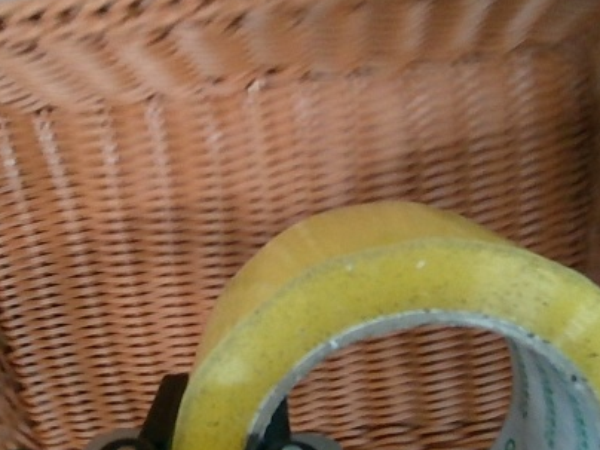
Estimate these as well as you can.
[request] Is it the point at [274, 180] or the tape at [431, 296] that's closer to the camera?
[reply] tape at [431, 296]
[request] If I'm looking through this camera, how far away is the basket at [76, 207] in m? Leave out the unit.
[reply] 0.258
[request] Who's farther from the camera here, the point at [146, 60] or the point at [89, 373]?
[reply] point at [89, 373]
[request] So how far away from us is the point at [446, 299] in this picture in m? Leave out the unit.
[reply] 0.113
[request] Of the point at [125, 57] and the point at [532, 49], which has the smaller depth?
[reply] point at [125, 57]
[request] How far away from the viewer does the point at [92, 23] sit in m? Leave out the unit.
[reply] 0.186
